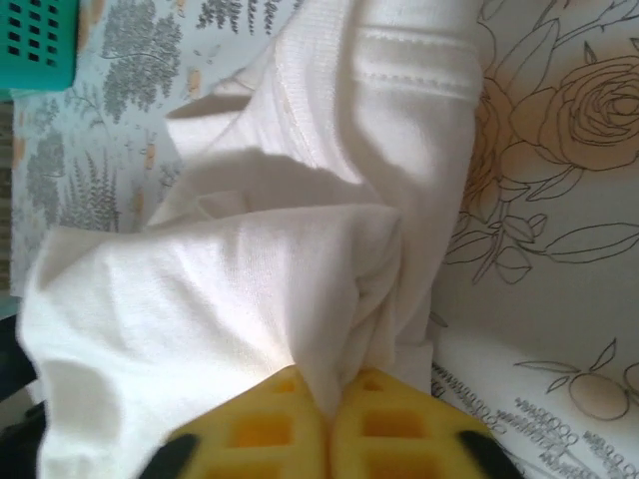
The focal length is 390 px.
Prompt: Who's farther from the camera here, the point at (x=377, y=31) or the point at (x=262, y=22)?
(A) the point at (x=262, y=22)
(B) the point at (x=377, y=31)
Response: A

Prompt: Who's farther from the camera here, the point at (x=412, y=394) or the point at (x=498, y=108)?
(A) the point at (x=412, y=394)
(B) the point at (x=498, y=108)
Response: B

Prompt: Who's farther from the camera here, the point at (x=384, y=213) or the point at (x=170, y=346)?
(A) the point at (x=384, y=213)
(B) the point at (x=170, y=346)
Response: B

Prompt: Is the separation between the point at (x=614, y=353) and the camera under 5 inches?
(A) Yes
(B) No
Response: A

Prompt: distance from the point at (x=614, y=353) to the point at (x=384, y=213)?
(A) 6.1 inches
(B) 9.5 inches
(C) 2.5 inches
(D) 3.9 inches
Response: C

